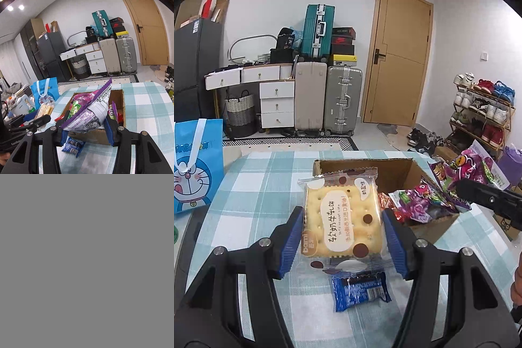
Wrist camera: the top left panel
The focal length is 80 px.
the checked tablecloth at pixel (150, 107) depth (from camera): 1ft
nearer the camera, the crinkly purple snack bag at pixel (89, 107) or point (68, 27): the crinkly purple snack bag at pixel (89, 107)
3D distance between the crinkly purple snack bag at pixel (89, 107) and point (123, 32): 6ft
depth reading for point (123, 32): 4ft
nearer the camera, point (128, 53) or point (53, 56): point (128, 53)
